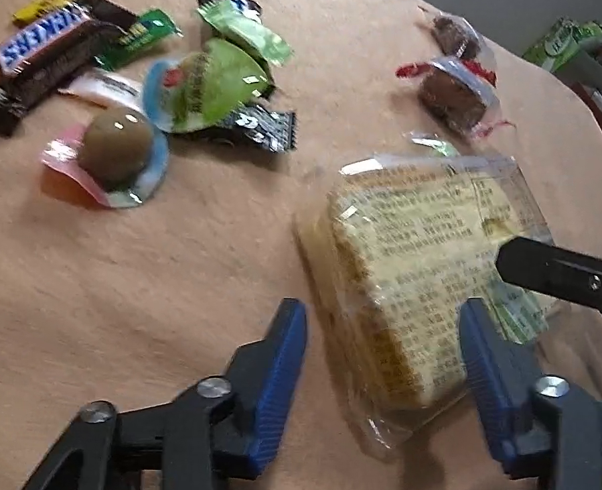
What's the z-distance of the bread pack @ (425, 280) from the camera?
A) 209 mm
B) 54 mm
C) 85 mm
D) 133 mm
D) 133 mm
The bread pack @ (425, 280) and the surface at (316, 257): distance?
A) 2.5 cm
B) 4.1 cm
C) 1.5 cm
B) 4.1 cm
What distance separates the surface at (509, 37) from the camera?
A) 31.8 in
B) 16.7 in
A) 31.8 in
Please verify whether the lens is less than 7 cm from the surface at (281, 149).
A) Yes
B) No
B) No
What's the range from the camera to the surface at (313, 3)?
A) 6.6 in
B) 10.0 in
B) 10.0 in
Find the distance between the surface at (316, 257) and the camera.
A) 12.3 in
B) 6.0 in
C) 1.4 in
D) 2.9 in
B) 6.0 in
